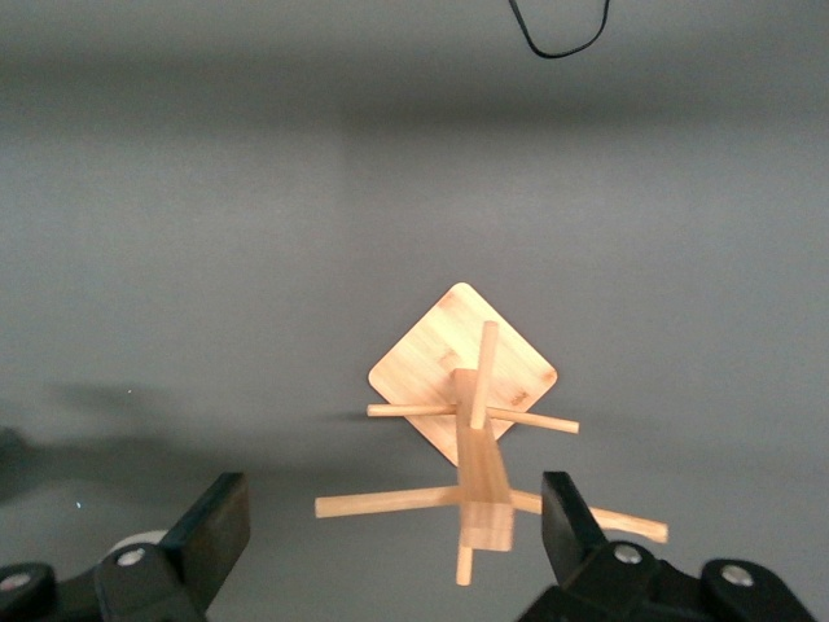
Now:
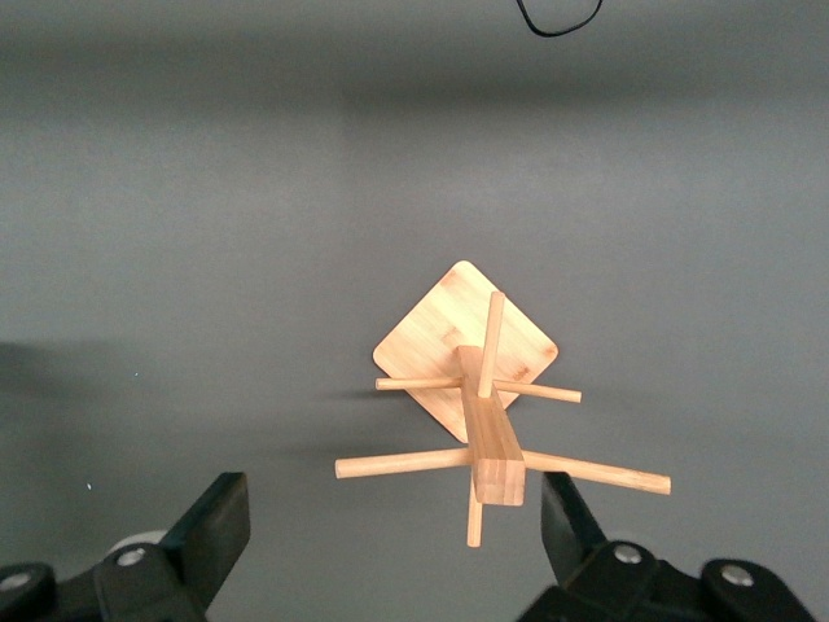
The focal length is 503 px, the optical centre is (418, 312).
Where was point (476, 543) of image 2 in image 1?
[466, 582]
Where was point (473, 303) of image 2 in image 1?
[471, 326]
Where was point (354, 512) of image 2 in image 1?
[347, 536]
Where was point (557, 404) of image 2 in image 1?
[554, 434]
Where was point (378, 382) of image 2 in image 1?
[370, 409]
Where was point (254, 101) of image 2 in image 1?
[254, 119]
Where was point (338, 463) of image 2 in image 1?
[319, 501]
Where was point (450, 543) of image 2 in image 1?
[444, 571]
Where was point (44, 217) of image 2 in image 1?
[42, 231]
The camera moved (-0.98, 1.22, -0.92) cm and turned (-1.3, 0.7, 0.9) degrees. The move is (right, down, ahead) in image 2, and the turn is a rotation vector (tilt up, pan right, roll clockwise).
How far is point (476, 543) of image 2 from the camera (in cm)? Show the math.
In image 1: (466, 582)
Lens distortion: small
Corrected for the turn = (466, 582) rotated by (1.3, -0.7, -0.9) degrees = (463, 566)
Shift in y = 566 - 543 = 23 px
Pixels from centre = 566 - 312 = 254 px
Depth = (focal length * move down - pixels from centre * move ahead) / shift = (503 * 1.22 - 254 * (-0.92)) / 23 = (613.66 - (-233.68)) / 23 = 847.34 / 23 = 36.8 cm
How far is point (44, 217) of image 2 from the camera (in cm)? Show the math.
In image 1: (42, 231)
Lens distortion: small
Corrected for the turn = (42, 231) rotated by (1.3, -0.7, -0.9) degrees = (30, 224)
Shift in x = 30 - 44 = -14 px
Pixels from centre = 30 - 418 = -388 px
Depth = (focal length * move right - pixels from centre * move ahead) / shift = (503 * (-0.98) - (-388) * (-0.92)) / (-14) = (-492.94 - 356.96) / (-14) = -849.9 / (-14) = 60.7 cm
